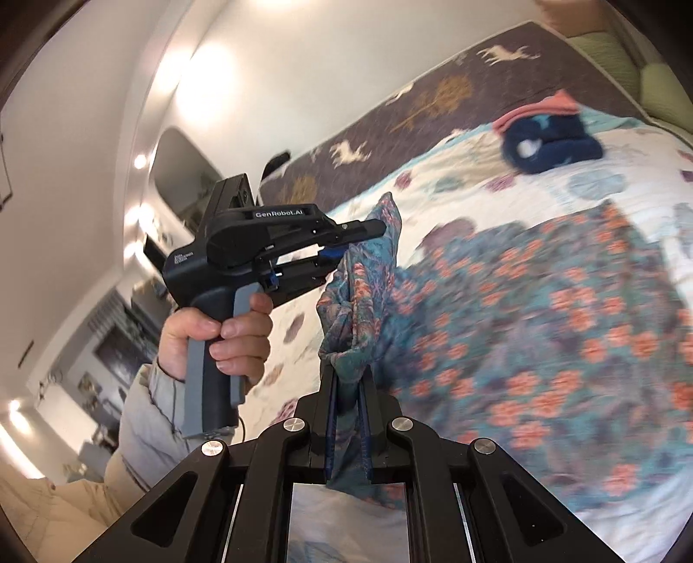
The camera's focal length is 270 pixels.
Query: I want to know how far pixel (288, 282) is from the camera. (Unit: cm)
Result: Roughly 21.4 centimetres.
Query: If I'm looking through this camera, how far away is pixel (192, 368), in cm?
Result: Approximately 13.0 centimetres.
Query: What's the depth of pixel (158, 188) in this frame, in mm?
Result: I'd say 2164 millimetres.
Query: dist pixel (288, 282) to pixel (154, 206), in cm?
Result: Roughly 331.7 centimetres.
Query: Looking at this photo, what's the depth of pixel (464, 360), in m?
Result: 0.184 metres.
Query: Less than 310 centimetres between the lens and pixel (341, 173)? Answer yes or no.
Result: yes
